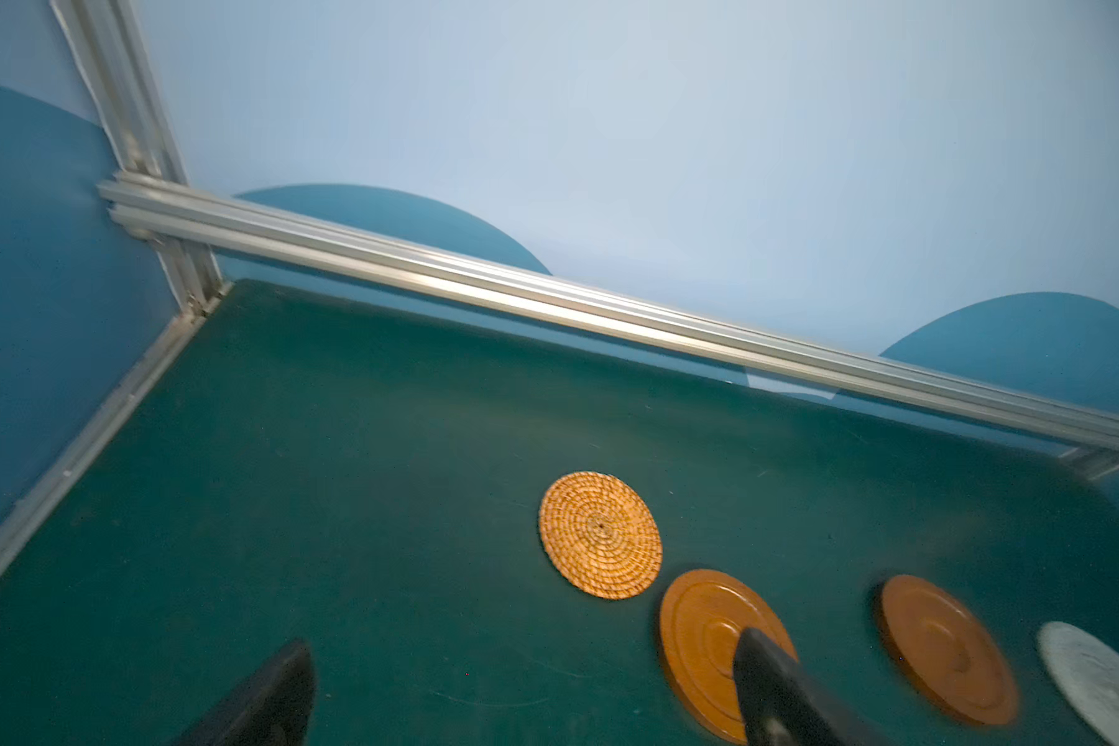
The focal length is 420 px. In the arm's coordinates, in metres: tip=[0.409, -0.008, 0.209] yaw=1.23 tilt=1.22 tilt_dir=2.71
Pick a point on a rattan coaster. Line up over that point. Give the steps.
Rattan coaster: at (600, 539)
Where the gripper would land: below the image
Offset right in the image ≈ 0.115 m
Offset up in the image ≈ 0.126 m
Image right, in the arm's axes = (cos(yaw), sin(yaw)) = (cos(1.23), sin(1.23)) = (0.334, 0.942)
Image up, in the arm's axes = (-sin(yaw), cos(yaw)) = (-0.942, 0.334)
Move = offset right × image right + offset up × image up = 0.115 × (0.334, 0.942) + 0.126 × (-0.942, 0.334) = (-0.080, 0.150) m
Goal = tip + move = (0.409, -0.008) + (-0.080, 0.150) = (0.329, 0.142) m
Length of the move = √((-0.080)² + 0.150²) = 0.170 m
Already lined up (within 0.02 m)? 0.170 ≥ 0.02, so no
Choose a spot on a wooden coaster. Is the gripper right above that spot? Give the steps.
Wooden coaster: at (712, 607)
Where the gripper would land: below the image
Offset right in the image ≈ 0.197 m
Offset up in the image ≈ 0.082 m
Image right, in the arm's axes = (cos(yaw), sin(yaw)) = (cos(1.23), sin(1.23)) = (0.334, 0.942)
Image up, in the arm's axes = (-sin(yaw), cos(yaw)) = (-0.942, 0.334)
Move = offset right × image right + offset up × image up = 0.197 × (0.334, 0.942) + 0.082 × (-0.942, 0.334) = (-0.011, 0.213) m
Goal = tip + move = (0.409, -0.008) + (-0.011, 0.213) = (0.398, 0.205) m
Length of the move = √((-0.011)² + 0.213²) = 0.213 m
Lined up (within 0.02 m)? 0.213 ≥ 0.02, so no
